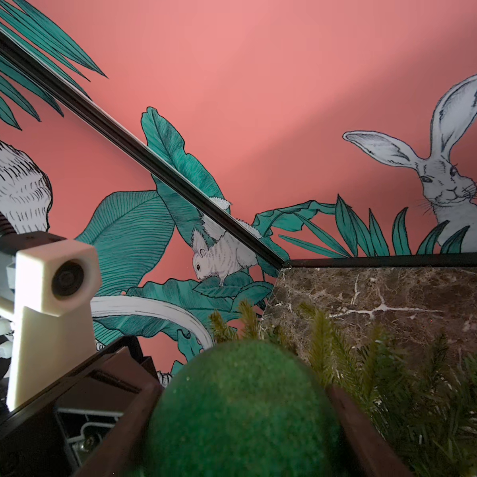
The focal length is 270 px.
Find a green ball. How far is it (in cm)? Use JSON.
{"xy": [243, 418], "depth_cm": 6.6}
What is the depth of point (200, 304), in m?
0.768
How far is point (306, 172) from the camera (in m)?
0.505
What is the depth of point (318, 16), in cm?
30.0
